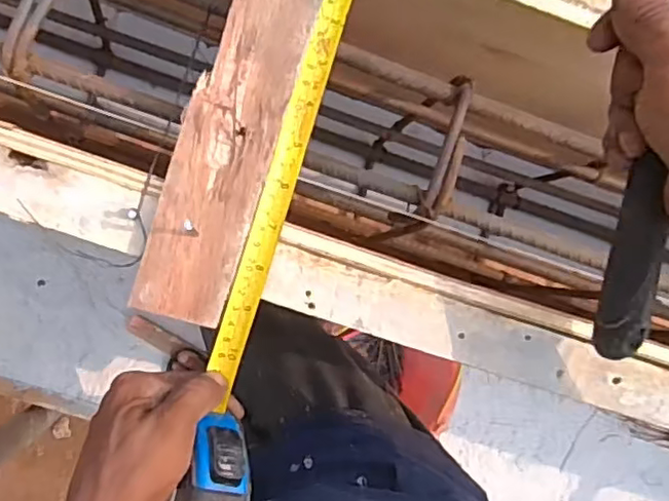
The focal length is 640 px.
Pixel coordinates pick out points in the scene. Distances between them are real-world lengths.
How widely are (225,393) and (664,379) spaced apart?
0.28 meters

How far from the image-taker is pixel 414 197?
45.6cm

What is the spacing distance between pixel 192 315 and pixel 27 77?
19.3cm

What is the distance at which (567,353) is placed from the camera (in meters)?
0.43

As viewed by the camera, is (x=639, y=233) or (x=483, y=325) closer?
(x=639, y=233)

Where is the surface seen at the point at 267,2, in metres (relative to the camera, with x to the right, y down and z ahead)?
(-0.040, -0.139, 0.369)

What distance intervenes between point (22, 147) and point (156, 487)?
207mm

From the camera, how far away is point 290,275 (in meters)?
0.39

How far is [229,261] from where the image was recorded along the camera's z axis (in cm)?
36.2

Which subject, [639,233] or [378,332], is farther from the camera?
[378,332]

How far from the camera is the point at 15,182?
348 mm

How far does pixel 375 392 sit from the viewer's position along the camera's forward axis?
0.60 meters

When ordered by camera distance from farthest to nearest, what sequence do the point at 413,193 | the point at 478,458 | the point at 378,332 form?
the point at 478,458, the point at 413,193, the point at 378,332

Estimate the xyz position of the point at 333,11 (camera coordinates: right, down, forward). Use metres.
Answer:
(-0.003, -0.140, 0.394)

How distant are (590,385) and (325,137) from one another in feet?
1.22

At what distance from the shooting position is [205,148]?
0.36 metres

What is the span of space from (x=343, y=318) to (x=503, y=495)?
1151 millimetres

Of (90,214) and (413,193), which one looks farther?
(413,193)

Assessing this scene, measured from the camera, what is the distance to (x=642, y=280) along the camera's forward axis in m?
0.37

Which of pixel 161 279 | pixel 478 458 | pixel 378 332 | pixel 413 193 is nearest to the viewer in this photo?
pixel 161 279

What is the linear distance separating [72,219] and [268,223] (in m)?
0.12

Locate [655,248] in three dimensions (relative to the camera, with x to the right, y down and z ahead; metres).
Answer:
(0.163, 0.001, 0.360)

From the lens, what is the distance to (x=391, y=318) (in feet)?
1.31
